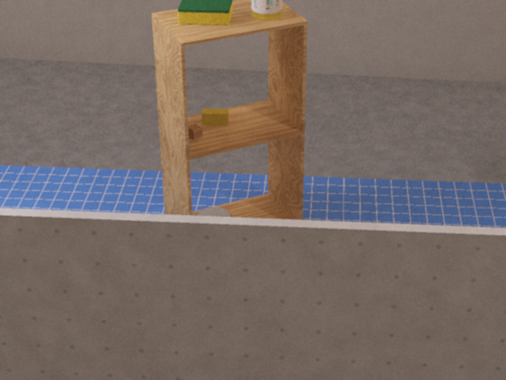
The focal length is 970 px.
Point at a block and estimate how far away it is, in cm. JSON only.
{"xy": [215, 117], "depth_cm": 211.2}
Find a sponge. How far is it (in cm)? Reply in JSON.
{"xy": [205, 12], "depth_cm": 193.4}
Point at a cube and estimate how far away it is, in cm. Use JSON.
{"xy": [194, 131], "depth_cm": 205.7}
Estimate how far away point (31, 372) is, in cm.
168.7
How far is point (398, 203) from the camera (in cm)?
233.2
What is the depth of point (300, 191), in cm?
217.4
